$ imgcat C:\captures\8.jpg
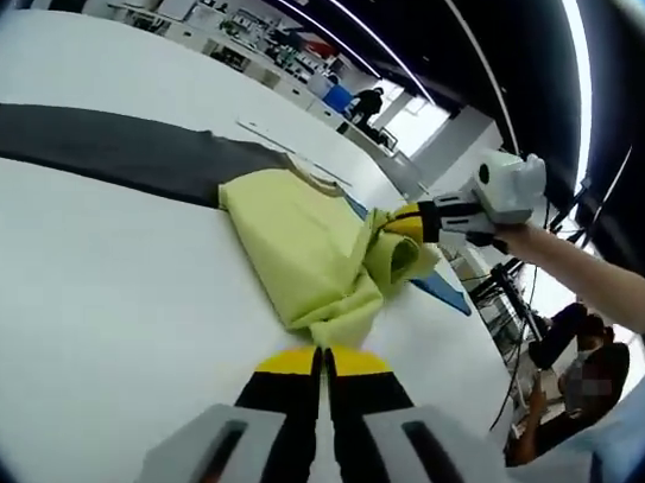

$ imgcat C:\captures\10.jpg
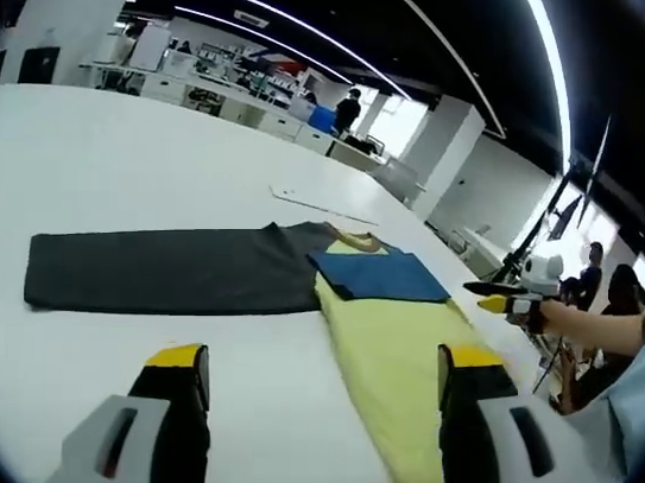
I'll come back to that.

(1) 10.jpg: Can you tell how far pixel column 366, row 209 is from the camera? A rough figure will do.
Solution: Pixel column 366, row 209 sits about 71 cm away.
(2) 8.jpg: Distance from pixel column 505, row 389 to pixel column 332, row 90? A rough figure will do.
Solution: I'd say 276 cm.
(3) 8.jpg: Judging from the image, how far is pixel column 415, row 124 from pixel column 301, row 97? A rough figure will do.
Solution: Approximately 441 cm.
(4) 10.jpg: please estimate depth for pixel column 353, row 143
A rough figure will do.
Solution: Approximately 278 cm.
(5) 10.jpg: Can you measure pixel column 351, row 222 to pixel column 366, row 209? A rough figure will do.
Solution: About 17 cm.
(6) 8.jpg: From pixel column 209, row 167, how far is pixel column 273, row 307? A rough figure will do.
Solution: Just about 16 cm.
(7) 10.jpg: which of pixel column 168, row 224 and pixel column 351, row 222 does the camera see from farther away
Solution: Pixel column 351, row 222 is the more distant one.
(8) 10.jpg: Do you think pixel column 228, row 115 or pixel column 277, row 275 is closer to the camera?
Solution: That would be pixel column 277, row 275.
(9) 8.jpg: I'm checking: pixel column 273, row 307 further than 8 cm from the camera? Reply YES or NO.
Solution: YES
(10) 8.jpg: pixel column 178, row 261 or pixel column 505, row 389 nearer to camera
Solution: The nearer one is pixel column 178, row 261.
